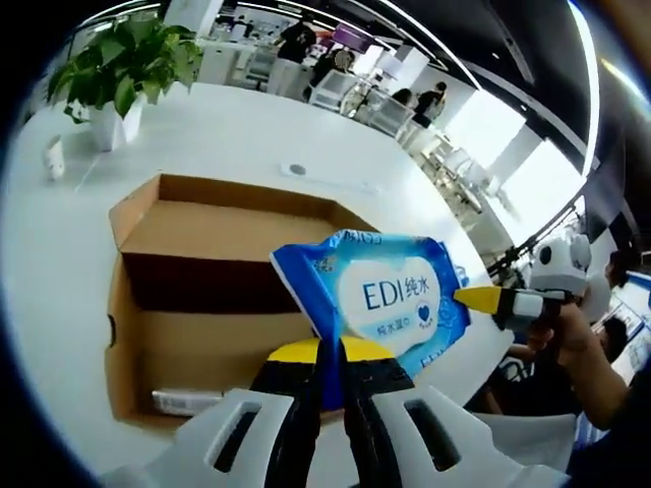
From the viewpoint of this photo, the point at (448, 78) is 402.6 cm away.
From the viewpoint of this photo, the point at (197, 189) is 26.9 cm away.
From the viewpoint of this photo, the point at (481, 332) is 43.9 cm away.
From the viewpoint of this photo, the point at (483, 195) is 192.5 cm away.
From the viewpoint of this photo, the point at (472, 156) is 408.1 cm away.
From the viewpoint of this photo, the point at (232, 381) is 18.4 cm away.
